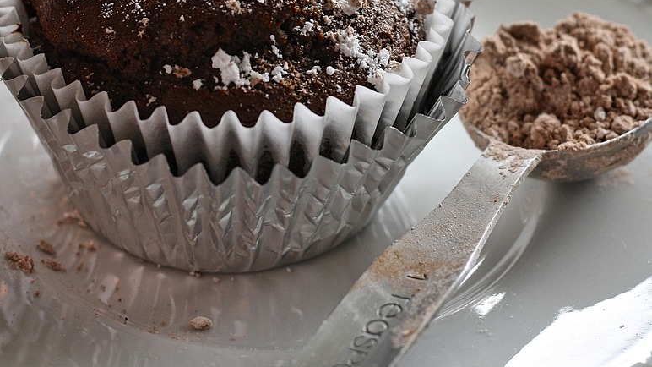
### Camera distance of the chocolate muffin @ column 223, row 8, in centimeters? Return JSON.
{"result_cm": 29.0}

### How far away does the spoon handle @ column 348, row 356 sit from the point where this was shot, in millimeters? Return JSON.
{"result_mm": 257}

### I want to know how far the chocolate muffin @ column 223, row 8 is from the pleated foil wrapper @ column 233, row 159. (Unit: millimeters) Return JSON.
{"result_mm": 24}

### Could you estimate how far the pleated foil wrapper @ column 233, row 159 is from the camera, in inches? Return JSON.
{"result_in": 11.3}

